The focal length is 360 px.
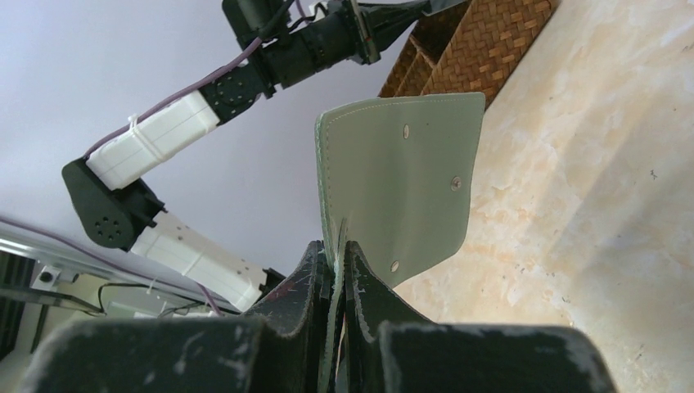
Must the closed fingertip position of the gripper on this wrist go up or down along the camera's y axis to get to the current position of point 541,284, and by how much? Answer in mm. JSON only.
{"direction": "down", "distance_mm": 41}

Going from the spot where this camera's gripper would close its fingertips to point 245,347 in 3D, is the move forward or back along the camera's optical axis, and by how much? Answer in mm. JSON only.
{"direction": "back", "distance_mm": 117}

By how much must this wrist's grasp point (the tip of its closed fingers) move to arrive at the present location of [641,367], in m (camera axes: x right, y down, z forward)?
(0.153, 0.065, 0.028)

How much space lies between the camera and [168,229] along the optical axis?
51.0 cm

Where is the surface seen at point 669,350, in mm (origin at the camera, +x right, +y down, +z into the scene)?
(156, 73, 169)

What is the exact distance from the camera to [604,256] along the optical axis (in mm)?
215

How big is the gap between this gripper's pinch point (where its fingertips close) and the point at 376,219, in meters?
0.025

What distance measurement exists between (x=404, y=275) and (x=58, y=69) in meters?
0.850

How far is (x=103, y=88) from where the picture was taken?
0.722m

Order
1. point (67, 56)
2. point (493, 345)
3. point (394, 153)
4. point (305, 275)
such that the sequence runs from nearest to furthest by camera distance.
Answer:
1. point (493, 345)
2. point (305, 275)
3. point (394, 153)
4. point (67, 56)

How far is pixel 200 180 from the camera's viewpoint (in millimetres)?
813

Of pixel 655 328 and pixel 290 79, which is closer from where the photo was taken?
pixel 655 328

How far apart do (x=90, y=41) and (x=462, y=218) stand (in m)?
0.811

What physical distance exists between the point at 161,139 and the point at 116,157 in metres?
0.063

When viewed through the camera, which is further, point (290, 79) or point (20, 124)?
point (20, 124)

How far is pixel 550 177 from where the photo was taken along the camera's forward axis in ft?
0.915

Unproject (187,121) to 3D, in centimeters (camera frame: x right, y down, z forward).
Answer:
(-19.6, -9.5, 43.3)

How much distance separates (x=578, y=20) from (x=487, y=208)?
187mm

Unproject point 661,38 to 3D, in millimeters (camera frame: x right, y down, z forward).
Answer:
(208, -106, 232)

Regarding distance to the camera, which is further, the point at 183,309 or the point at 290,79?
the point at 183,309

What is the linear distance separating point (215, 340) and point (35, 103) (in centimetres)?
95.6

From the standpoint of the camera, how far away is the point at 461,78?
382mm

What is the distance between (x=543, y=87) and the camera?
0.325m

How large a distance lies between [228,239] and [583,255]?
31.10 inches

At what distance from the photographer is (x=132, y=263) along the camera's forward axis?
848 mm

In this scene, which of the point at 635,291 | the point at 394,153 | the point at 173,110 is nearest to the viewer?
the point at 394,153

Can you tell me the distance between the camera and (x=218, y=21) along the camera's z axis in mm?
700
